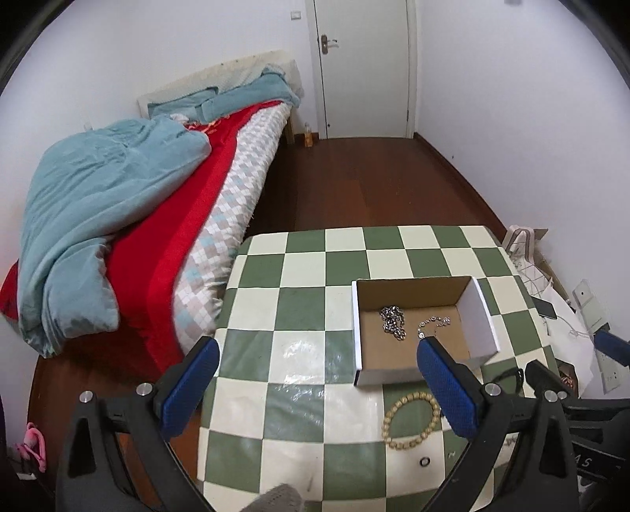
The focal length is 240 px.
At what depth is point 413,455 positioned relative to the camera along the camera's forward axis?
0.21 meters

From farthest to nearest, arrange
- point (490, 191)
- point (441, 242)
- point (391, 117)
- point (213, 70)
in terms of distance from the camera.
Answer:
point (391, 117)
point (213, 70)
point (490, 191)
point (441, 242)

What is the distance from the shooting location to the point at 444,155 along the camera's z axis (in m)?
1.56

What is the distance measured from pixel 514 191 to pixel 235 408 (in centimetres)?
137.0

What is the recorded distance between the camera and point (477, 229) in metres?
0.46

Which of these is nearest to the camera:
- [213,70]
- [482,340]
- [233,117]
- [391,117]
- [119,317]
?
[482,340]

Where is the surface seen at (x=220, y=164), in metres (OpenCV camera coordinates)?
(-0.311, -0.329, 0.687)

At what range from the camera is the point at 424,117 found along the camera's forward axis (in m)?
1.73

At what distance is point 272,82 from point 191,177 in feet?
4.69

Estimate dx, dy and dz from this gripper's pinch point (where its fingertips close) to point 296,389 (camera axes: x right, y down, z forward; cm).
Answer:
(-2.7, 12.5, 15.6)

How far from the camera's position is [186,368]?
7.8cm

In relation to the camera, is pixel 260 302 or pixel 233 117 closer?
pixel 260 302

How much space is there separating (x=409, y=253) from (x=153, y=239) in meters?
0.53

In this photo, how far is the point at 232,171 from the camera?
0.69 metres

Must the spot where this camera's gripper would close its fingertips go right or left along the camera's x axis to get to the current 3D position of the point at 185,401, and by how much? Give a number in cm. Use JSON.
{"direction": "left", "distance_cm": 4.8}

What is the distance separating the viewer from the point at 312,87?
169.1 cm

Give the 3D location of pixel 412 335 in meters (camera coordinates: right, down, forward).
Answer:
(0.138, 0.099, 0.322)

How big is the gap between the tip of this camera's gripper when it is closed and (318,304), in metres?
0.24

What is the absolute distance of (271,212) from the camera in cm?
132.5

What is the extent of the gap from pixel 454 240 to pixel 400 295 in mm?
227

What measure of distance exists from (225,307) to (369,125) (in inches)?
87.99

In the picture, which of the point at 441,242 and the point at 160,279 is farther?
the point at 441,242

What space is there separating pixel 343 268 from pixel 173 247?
1.107ft

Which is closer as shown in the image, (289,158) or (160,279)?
(160,279)

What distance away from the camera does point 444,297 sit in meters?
0.33

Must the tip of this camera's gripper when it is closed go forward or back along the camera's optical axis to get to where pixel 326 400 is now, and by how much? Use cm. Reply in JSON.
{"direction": "forward", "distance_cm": 14.4}

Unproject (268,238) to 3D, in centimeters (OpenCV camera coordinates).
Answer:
(-10.1, -5.9, 49.0)
